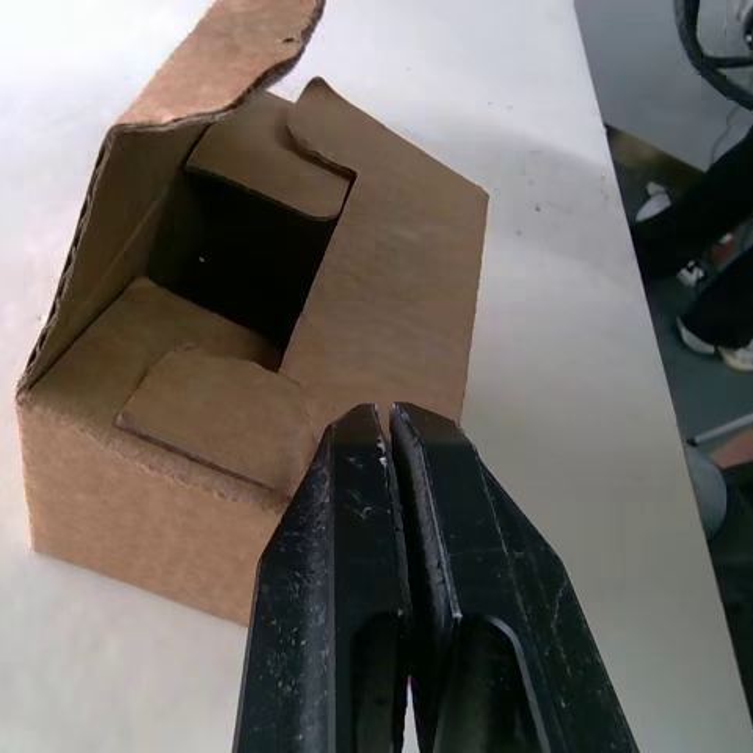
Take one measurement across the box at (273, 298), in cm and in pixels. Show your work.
Actual size: about 12.1 cm
Endpoints: (170, 597), (342, 101)
Apparent size = sqrt((342 - 170)^2 + (597 - 101)^2) = 525 px
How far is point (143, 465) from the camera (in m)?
0.091
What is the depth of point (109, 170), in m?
0.077
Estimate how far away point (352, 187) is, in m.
0.138
